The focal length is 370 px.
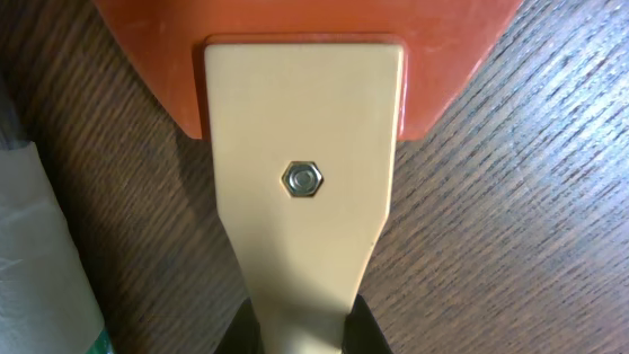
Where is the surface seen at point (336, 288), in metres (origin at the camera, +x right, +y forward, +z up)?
(0.004, 0.073, -0.022)

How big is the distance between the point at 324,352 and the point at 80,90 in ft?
0.250

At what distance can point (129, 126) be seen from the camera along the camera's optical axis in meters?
0.083

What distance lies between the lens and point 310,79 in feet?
0.199

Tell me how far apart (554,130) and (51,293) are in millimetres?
117

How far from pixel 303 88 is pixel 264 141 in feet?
0.037

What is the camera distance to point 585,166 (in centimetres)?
8.7

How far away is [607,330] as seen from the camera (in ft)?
0.334

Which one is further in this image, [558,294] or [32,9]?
[558,294]

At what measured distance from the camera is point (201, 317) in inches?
3.93

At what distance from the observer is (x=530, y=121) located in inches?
3.28

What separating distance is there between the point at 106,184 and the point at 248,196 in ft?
0.146

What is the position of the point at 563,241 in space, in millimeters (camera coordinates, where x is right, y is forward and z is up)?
(61, 93, -16)

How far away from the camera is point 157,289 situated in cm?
9.7

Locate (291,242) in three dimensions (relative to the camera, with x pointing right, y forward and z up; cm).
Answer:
(-0.4, 7.0, -1.3)

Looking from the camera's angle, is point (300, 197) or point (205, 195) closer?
point (300, 197)

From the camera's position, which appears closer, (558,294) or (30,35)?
(30,35)

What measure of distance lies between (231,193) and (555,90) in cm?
7.2

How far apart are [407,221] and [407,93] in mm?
38

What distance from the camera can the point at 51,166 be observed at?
0.086 m

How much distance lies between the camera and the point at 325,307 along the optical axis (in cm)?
7.4
